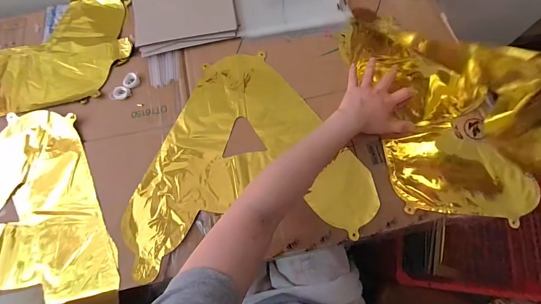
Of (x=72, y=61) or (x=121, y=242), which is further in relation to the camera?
(x=72, y=61)

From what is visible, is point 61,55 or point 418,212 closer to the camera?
point 418,212

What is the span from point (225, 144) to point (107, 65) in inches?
11.34

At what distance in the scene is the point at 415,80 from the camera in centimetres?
53.3

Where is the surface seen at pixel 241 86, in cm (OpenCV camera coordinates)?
(-5.2, -11.9, 50.6)

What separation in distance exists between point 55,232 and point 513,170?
74.1cm

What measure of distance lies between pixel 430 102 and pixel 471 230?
494 mm

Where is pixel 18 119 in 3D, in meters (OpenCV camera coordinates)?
(-0.448, -0.058, 0.496)

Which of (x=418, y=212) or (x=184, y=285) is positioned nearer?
(x=184, y=285)

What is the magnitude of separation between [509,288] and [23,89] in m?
1.22

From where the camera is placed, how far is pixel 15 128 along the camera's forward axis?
49.6 cm

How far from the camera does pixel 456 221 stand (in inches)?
31.90

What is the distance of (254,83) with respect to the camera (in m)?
0.50

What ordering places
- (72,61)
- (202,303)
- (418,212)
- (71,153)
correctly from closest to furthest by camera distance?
(202,303)
(418,212)
(71,153)
(72,61)

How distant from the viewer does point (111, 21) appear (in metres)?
0.60

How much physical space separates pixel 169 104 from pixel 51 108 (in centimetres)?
21.1

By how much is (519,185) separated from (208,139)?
19.85 inches

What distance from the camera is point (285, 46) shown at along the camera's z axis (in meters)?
0.53

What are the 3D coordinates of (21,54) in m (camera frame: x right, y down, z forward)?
(-0.500, -0.197, 0.561)

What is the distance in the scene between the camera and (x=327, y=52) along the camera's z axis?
1.792 ft

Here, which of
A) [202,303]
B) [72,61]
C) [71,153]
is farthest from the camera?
[72,61]

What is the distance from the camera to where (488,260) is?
0.77 m

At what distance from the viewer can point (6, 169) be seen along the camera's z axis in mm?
500
